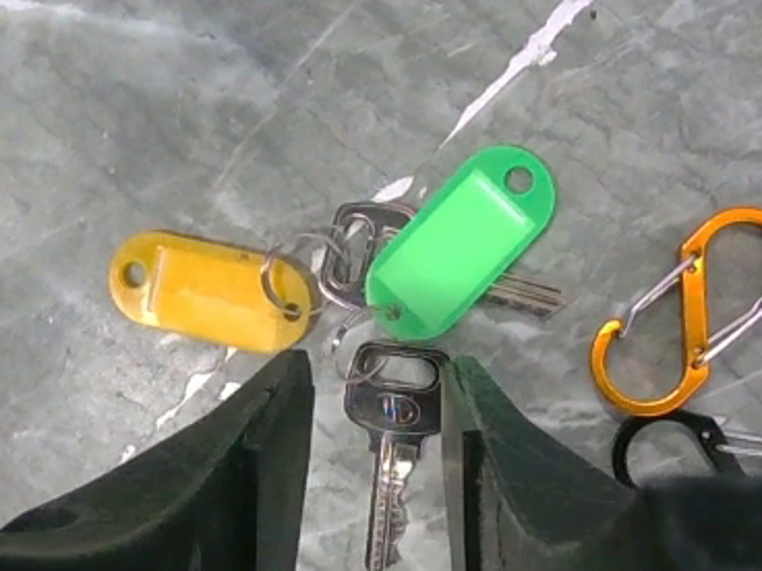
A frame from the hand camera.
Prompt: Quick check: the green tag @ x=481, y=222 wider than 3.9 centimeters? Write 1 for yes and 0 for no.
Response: 0

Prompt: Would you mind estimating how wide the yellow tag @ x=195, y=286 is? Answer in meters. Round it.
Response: 0.02 meters

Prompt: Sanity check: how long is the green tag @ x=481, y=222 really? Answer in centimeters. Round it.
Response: 5 centimeters

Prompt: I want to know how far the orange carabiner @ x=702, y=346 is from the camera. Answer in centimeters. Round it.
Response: 17 centimeters

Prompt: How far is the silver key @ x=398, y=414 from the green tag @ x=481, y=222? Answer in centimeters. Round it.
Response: 5 centimeters

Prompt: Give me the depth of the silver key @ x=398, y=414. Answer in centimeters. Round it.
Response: 18 centimeters

